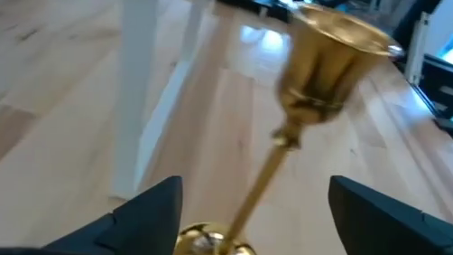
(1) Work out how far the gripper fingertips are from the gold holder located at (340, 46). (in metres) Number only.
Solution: 0.059
